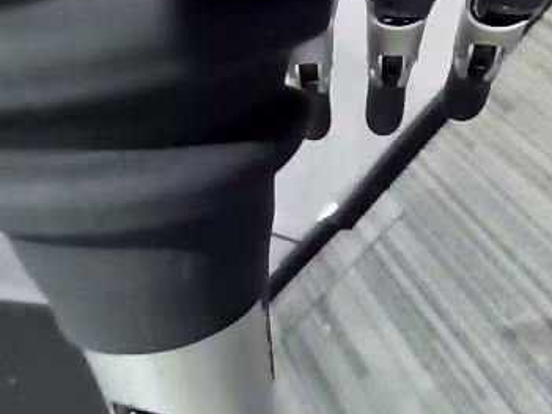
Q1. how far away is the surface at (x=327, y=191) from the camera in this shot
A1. The surface at (x=327, y=191) sits about 29.4 in away.

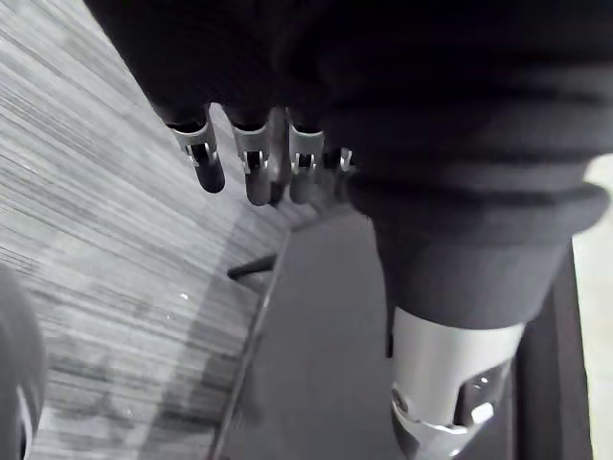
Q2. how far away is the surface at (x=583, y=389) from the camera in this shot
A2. The surface at (x=583, y=389) sits about 7.2 in away.

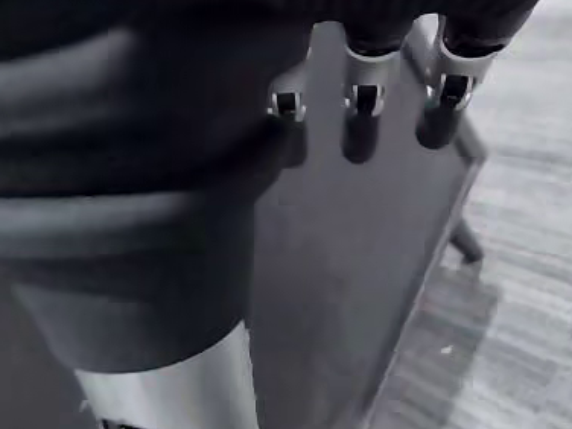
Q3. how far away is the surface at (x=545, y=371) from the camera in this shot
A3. The surface at (x=545, y=371) sits about 21.5 in away.

